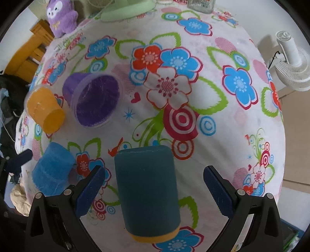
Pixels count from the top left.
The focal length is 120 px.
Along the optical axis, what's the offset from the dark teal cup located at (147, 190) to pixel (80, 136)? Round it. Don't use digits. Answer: seven centimetres
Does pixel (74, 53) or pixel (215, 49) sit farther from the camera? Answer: pixel (74, 53)
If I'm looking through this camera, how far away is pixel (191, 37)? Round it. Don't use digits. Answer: seventeen centimetres
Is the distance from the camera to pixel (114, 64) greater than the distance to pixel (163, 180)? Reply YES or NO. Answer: YES
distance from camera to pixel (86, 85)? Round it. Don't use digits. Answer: ten centimetres
